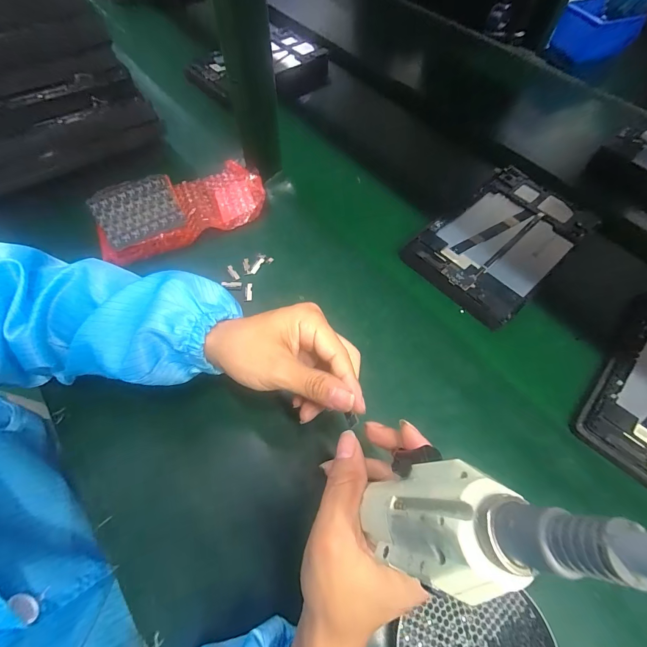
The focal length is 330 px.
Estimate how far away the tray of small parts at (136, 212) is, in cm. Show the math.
Opposite edges: (96, 224), (175, 194)
True size ≈ 11.2 cm
Size in the image = √((175 - 96)² + (224 - 194)²) = 85 px
Depth = focal length × true size / size in the image = 330 × 11.2 / 85 = 43.5 cm
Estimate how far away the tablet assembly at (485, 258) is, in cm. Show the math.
Opposite edges: (542, 188), (446, 296)
True size ≈ 19.2 cm
Size in the image = √((542 - 446)² + (296 - 188)²) = 144 px
Depth = focal length × true size / size in the image = 330 × 19.2 / 144 = 44.0 cm
